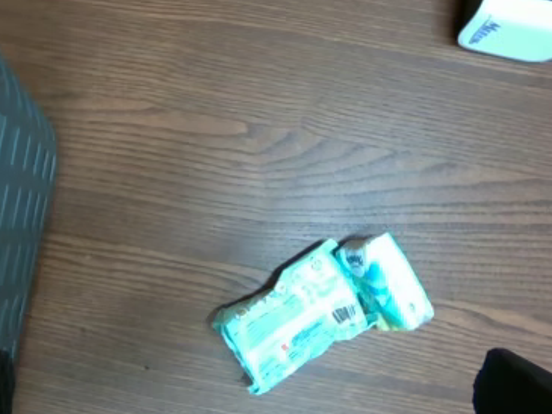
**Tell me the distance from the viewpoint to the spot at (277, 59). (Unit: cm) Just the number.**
43.2

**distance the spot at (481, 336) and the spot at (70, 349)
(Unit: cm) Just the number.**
34.7

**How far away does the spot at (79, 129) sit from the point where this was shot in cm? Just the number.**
40.8

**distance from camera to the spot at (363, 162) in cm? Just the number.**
43.4

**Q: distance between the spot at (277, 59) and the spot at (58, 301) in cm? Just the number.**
27.9

